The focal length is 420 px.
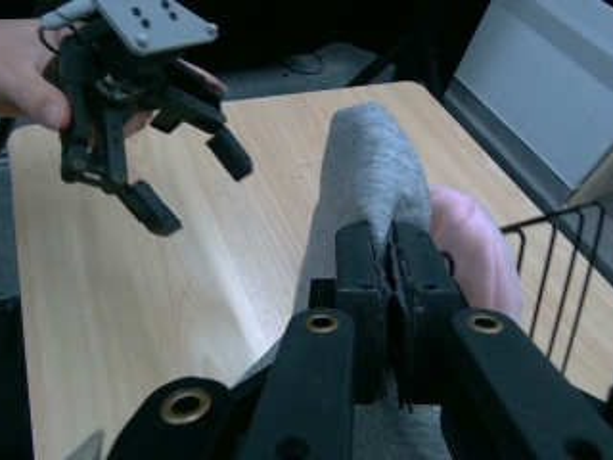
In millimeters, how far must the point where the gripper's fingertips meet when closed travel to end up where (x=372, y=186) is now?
19

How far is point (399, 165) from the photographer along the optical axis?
123 mm

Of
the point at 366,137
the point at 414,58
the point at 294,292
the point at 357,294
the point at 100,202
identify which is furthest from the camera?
the point at 414,58

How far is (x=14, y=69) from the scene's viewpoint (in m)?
0.265

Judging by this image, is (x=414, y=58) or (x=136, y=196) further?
(x=414, y=58)

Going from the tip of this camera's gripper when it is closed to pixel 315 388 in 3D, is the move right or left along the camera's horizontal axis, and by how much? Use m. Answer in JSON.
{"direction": "left", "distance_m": 0.018}

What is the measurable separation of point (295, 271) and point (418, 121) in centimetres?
34.8

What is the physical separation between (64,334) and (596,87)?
1.536 metres

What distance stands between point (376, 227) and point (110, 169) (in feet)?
0.695

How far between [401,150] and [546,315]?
41.1cm

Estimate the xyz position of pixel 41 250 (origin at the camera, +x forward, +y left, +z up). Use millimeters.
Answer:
(418, 251, -19)

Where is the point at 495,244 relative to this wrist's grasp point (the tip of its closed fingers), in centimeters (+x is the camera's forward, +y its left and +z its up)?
(12.3, -9.1, -0.2)

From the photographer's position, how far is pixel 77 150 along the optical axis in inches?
10.13

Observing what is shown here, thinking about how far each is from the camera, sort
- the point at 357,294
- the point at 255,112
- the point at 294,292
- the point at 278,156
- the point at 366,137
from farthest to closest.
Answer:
the point at 255,112 → the point at 278,156 → the point at 294,292 → the point at 366,137 → the point at 357,294

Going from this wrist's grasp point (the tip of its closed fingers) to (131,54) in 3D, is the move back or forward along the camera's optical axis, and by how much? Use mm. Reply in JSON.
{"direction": "forward", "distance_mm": 143}

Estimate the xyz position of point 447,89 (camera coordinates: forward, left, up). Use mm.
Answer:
(1680, -586, 586)

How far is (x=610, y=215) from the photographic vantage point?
1449 mm

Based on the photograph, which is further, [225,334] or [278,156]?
[278,156]

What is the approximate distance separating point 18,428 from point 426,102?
0.670 metres

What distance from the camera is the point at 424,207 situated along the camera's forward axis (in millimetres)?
121

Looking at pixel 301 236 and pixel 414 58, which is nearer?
pixel 301 236

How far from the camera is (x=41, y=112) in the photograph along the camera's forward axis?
0.260 m

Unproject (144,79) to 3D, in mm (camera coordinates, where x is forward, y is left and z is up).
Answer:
(281, 105, 98)

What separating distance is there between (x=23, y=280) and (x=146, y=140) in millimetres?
214

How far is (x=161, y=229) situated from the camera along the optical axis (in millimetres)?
277

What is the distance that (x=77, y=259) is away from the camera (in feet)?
1.368

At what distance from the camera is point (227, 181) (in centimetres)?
50.7
